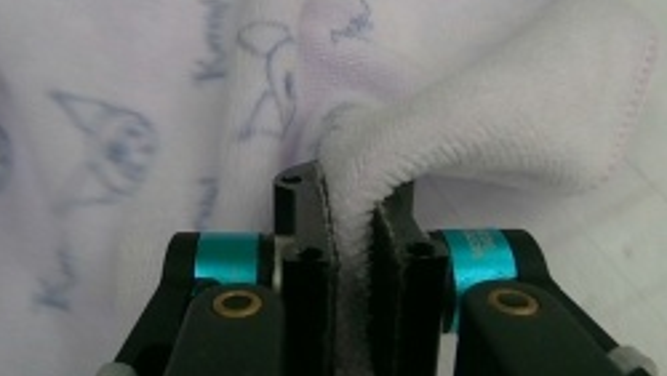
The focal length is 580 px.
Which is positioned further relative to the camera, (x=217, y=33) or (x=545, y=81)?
(x=217, y=33)

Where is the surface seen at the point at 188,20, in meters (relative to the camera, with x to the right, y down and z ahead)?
(-0.040, -0.047, 0.158)

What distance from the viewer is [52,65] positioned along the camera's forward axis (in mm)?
140

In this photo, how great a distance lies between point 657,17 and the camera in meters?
0.184

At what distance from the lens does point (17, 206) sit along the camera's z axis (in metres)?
0.123

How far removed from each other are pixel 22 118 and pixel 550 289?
4.69 inches

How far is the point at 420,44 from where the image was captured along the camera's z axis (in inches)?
6.49

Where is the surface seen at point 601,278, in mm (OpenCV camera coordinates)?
(61, 21, 139)

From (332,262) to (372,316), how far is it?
1.6 cm

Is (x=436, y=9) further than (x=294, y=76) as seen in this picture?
Yes

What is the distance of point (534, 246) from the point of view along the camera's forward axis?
8.7cm

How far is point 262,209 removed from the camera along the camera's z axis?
121 mm

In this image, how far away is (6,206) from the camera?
12.3 centimetres

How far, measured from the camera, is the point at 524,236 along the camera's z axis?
0.290 ft

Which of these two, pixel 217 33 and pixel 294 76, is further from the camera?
pixel 217 33

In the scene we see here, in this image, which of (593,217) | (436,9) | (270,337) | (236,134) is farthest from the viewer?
(436,9)

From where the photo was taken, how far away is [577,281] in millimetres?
139

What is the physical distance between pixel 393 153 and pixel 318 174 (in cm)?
1.4

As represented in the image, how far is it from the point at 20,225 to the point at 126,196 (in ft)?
0.078

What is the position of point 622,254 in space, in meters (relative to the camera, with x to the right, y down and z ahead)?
(0.067, 0.016, 0.143)

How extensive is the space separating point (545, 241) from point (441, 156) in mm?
42

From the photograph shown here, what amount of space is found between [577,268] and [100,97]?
121 mm

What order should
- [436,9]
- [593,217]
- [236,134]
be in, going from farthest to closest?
[436,9] > [593,217] > [236,134]
